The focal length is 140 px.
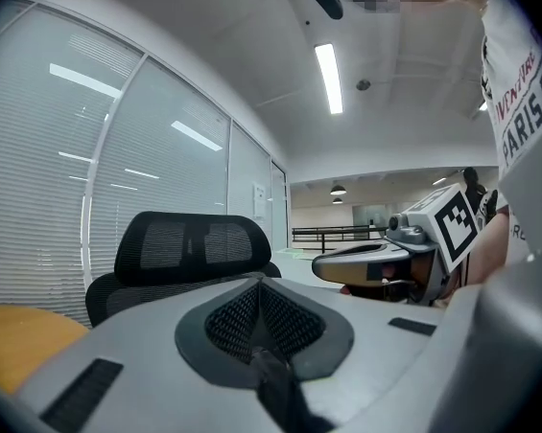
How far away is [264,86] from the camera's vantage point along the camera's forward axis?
6.296 feet

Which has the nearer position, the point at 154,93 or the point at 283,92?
the point at 154,93

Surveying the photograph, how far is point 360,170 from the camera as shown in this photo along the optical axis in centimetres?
268.2

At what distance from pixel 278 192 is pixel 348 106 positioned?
2.38 m

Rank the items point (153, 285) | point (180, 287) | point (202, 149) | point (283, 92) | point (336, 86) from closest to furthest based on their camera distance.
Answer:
1. point (153, 285)
2. point (180, 287)
3. point (202, 149)
4. point (336, 86)
5. point (283, 92)

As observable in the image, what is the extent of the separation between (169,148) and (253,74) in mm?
2006

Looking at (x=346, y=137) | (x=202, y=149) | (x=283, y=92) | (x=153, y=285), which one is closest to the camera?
(x=153, y=285)

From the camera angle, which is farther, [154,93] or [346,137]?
[346,137]

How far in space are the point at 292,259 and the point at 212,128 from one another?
60.49 inches

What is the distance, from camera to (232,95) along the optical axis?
4.826 feet

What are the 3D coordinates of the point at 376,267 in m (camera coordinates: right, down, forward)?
(0.102, 0.050, 0.121)

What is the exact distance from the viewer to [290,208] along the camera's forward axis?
11.067 feet

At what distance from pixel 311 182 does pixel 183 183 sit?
2.79 meters

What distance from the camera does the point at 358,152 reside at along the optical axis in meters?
2.67

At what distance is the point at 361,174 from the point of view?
2.71 metres

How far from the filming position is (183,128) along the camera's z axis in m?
0.90

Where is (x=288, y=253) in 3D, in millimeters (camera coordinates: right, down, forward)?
(215, 456, 1762)

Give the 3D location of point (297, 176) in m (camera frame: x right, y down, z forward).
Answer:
(0.624, -0.911, 3.232)

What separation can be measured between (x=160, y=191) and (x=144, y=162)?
0.679ft

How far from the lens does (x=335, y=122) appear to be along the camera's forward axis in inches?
106.87

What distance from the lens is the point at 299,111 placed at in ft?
8.00

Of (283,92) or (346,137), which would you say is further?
(346,137)

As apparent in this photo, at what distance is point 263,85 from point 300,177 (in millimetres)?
2009
